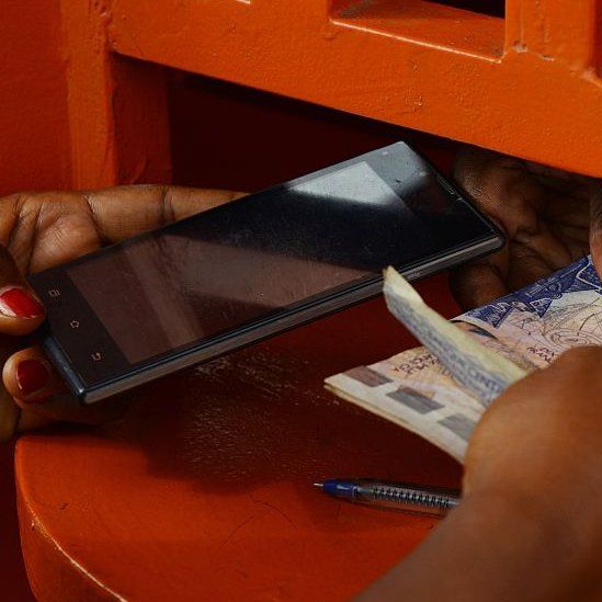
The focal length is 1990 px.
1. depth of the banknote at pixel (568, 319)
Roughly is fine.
about 60 centimeters
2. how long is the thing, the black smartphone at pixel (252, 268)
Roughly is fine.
about 14 centimeters
